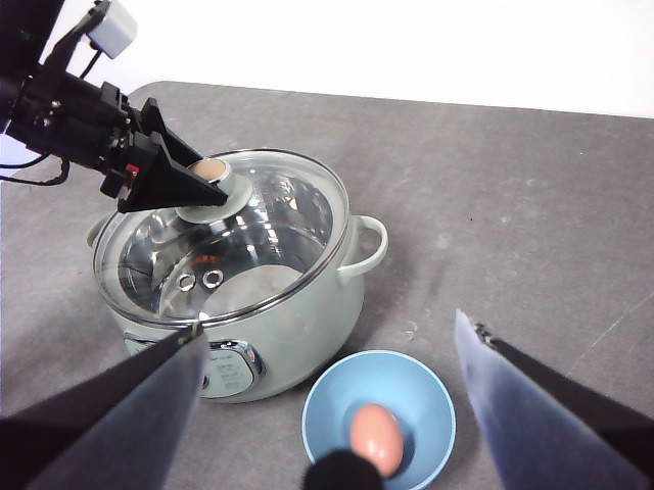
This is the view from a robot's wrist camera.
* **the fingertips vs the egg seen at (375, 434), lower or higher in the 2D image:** higher
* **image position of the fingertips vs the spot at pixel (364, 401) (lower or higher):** higher
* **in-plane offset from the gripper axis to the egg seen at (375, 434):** right: 1.3 inches, down: 8.0 inches
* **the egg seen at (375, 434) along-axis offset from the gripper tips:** 6.8 inches
